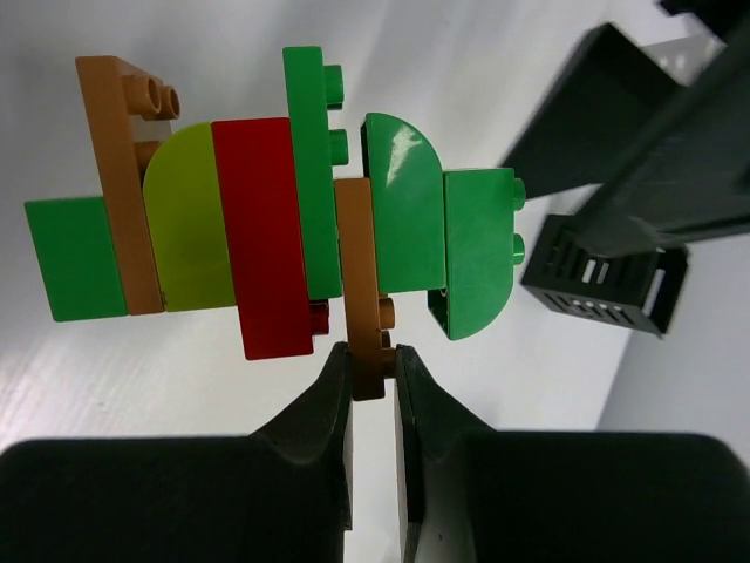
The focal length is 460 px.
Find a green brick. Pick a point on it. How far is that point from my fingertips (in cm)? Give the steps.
Where the fingertips would meet: at (374, 354), depth ≈ 14.9 cm
Green brick: at (72, 235), depth ≈ 11.5 cm
Ahead = object depth - fingertip depth = 11.5 - 14.9 = -3.4 cm
Right of the fingertips ≈ -7.6 cm
Down from the fingertips ≈ -3.5 cm
Distance = √(ahead² + right² + down²) = √((-3.4)² + (-7.6)² + (-3.5)²) = 9.0 cm
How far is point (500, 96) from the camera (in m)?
0.364
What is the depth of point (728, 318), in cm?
60.5
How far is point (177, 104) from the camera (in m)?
0.132
